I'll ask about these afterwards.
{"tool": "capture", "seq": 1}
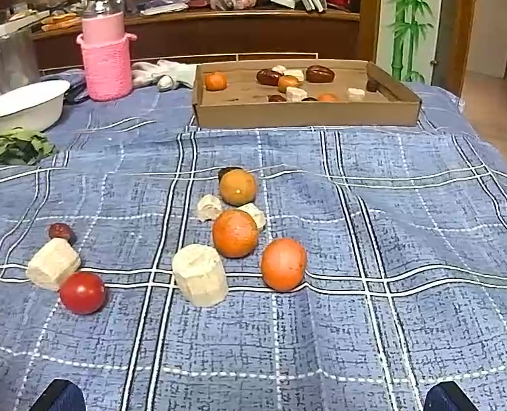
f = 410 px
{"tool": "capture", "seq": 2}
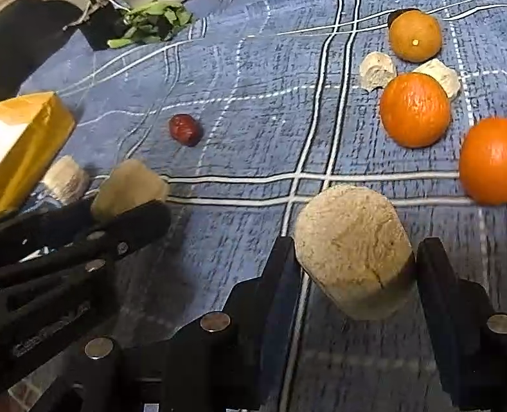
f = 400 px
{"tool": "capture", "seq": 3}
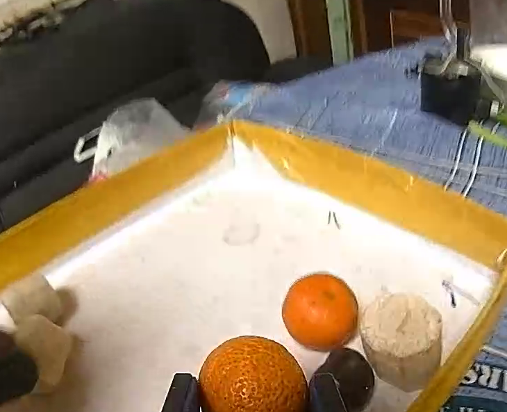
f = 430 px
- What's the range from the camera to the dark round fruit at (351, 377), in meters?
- about 0.156 m
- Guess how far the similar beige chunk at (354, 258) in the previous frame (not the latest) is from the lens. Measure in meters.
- about 0.106 m
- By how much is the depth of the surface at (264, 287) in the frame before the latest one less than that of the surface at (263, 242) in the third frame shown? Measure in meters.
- 0.167 m
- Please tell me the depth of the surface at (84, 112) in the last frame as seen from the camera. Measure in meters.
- about 0.943 m
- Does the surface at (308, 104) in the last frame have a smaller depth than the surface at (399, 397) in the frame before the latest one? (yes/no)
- no
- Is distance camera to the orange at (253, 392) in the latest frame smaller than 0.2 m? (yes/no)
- yes
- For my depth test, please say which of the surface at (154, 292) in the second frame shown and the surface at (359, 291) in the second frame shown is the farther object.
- the surface at (154, 292) in the second frame shown
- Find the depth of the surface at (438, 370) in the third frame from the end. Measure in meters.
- about 0.215 m
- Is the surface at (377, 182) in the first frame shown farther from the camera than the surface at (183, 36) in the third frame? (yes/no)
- no
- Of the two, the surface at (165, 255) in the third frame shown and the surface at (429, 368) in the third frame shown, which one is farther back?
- the surface at (165, 255) in the third frame shown
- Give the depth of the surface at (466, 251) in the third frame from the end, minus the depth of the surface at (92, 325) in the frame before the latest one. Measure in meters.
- 0.187 m
